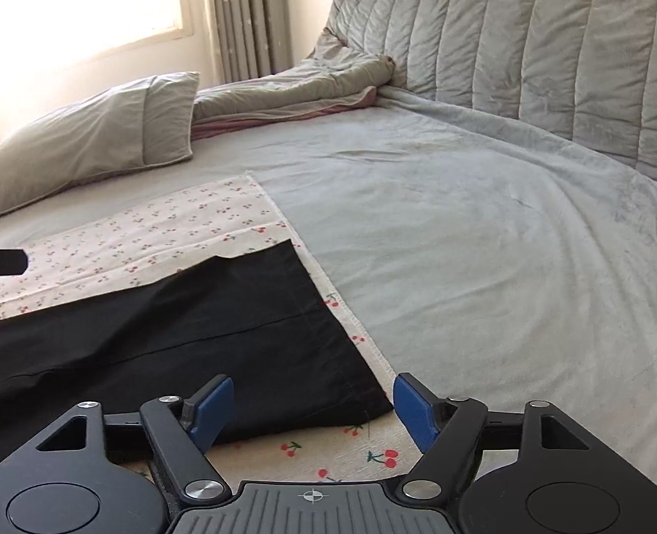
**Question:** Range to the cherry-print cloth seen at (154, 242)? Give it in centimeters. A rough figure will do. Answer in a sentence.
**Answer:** The range from the camera to the cherry-print cloth seen at (154, 242) is 43 cm.

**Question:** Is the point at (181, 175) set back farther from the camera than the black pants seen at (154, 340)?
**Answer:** Yes

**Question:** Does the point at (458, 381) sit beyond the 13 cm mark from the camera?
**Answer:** Yes

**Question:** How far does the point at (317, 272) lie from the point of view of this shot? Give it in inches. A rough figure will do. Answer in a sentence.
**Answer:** The range from the camera to the point at (317, 272) is 14 in.

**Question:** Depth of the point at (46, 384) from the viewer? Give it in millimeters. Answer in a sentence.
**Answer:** Along the camera's viewing axis, the point at (46, 384) is 223 mm out.

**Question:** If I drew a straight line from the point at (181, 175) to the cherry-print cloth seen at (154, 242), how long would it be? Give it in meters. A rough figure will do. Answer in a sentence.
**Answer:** Measured in 3D, the distance from the point at (181, 175) to the cherry-print cloth seen at (154, 242) is 0.27 m.

